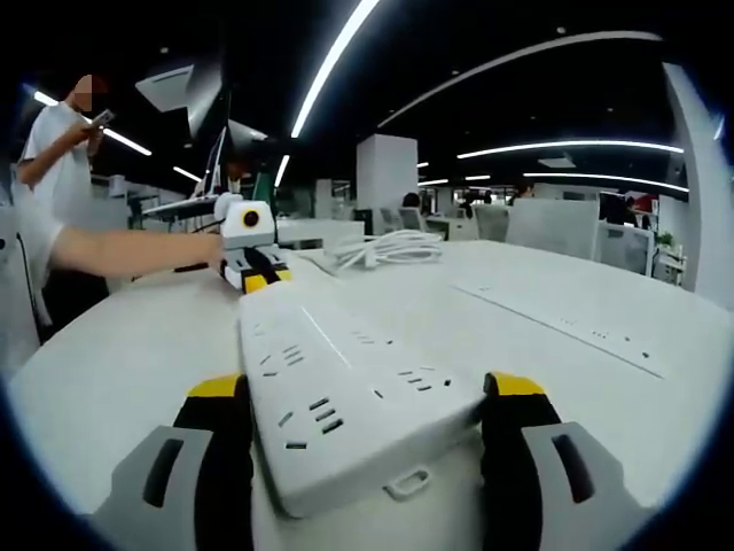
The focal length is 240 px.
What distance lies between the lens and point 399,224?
139.89 inches

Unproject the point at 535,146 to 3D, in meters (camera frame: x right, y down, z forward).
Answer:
(3.374, -2.594, 3.502)

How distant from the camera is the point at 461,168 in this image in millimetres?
5086

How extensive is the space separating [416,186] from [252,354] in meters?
5.260

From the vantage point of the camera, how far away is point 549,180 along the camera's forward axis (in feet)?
14.123

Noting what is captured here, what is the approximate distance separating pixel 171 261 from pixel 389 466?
0.457 meters

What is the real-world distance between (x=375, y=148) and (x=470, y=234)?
9.564 feet

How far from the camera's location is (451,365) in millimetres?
151

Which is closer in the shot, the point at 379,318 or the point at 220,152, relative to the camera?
the point at 379,318

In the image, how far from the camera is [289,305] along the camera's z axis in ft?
0.629

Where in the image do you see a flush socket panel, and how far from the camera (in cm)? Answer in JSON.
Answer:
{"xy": [562, 325], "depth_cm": 18.2}

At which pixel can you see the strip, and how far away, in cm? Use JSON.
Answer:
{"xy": [332, 356], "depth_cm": 11.8}

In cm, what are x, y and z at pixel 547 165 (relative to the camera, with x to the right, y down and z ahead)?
(433.5, -263.2, 419.6)

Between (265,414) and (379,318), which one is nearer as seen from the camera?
(265,414)

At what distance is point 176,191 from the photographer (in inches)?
196.94

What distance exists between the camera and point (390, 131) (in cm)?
448.6

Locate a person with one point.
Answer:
(68,138)

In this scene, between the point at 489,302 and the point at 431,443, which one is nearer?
the point at 431,443

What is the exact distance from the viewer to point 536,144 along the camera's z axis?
11.243ft

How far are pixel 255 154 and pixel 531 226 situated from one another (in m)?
1.813
